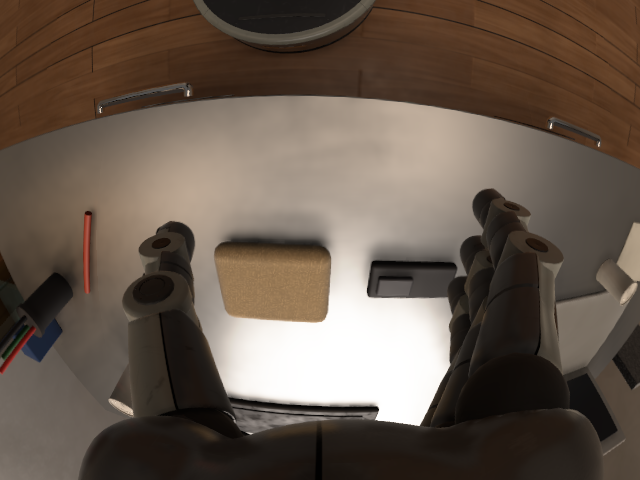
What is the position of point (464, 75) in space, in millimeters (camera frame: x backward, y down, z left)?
(-875, -636, -559)

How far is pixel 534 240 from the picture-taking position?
0.082m

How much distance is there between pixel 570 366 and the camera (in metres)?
0.548

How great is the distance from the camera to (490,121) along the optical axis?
28.8 cm

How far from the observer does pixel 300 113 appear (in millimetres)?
299

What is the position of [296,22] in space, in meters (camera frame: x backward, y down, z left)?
(-0.618, -0.594, 0.064)

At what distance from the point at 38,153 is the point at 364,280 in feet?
1.993

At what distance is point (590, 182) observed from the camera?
12.21 inches

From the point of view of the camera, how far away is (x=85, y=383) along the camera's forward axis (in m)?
0.701

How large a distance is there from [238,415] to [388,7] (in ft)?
4.509

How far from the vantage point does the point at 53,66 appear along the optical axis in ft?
2.610

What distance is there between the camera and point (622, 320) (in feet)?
1.588

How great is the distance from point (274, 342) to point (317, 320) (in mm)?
128

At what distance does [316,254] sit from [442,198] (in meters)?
0.178

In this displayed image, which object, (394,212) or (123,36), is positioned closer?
(394,212)

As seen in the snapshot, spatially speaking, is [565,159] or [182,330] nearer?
[182,330]

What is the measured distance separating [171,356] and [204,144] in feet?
1.002

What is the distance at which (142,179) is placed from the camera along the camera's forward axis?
0.338 m

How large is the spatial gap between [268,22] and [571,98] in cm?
133.8

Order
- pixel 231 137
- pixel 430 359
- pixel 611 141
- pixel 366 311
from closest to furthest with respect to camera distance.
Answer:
pixel 231 137 < pixel 366 311 < pixel 430 359 < pixel 611 141

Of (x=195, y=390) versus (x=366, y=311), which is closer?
(x=195, y=390)

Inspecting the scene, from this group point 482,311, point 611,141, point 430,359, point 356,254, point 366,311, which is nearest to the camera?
point 482,311

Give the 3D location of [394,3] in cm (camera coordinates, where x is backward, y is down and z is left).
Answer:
(-75.9, -86.0, -27.1)
